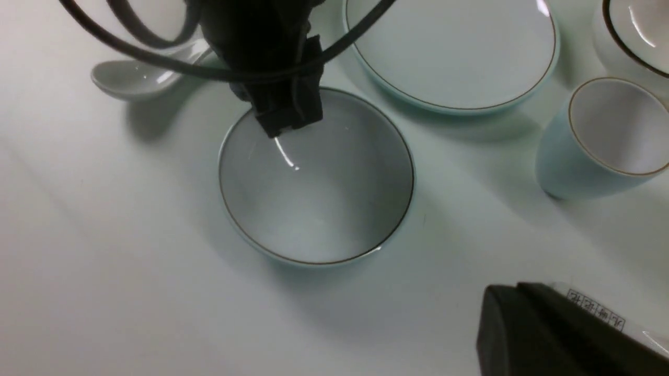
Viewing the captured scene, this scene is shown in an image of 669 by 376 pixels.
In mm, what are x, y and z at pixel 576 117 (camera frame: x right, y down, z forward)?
(161, -55, 331)

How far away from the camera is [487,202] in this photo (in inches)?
14.21

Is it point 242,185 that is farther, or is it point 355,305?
point 242,185

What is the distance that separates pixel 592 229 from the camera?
14.20 inches

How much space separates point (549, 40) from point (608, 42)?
0.169 ft

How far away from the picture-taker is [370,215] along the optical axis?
1.136 ft

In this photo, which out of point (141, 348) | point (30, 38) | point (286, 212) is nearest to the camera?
point (141, 348)

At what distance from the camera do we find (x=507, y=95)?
1.266 feet

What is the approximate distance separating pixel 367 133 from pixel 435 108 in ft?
0.19

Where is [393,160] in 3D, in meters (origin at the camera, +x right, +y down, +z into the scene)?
(0.038, -0.028, 0.358)

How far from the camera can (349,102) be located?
0.36 metres

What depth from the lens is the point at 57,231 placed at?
32.0 cm

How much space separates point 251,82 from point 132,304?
16.6 centimetres

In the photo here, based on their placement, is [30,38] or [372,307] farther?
[30,38]

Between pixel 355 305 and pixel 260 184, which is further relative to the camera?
pixel 260 184

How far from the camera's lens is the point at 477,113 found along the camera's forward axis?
1.223ft

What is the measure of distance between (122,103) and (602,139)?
0.36 meters

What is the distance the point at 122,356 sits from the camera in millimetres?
293

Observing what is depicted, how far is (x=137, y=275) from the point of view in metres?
0.31

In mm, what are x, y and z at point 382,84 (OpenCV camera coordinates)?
(31, -89, 376)

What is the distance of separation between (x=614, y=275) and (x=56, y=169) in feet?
1.34

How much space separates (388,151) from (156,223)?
0.17m

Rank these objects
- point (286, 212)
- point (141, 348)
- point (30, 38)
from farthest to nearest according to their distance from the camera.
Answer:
point (30, 38) > point (286, 212) > point (141, 348)
